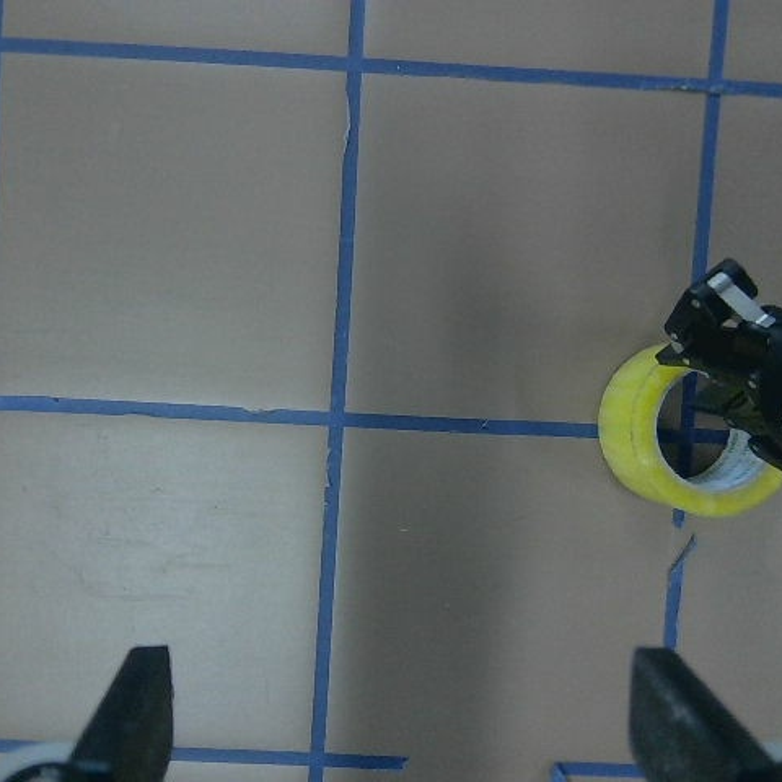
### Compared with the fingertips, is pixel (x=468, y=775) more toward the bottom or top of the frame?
bottom

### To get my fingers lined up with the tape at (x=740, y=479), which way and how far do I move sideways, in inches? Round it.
10 to the right

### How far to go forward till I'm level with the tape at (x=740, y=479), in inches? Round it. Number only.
13

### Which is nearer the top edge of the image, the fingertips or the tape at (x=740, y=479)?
the tape at (x=740, y=479)

